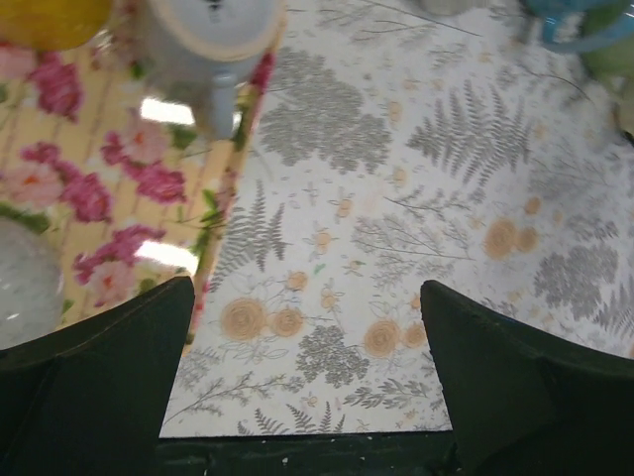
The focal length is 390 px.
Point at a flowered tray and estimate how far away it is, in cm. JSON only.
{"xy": [126, 188], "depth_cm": 27.5}
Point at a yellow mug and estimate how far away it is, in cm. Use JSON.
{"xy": [47, 25], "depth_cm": 21.0}
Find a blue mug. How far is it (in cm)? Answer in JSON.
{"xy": [615, 34], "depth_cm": 30.0}
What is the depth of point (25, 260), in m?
0.205
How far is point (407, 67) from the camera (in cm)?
33.9
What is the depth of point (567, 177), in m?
0.442
